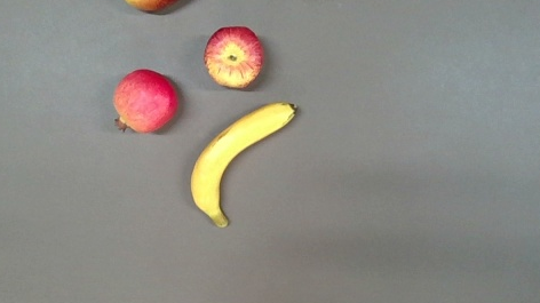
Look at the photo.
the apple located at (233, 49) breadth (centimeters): 7.0
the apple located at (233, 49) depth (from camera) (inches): 20.7
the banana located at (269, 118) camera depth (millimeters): 569
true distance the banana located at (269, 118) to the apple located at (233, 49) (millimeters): 96
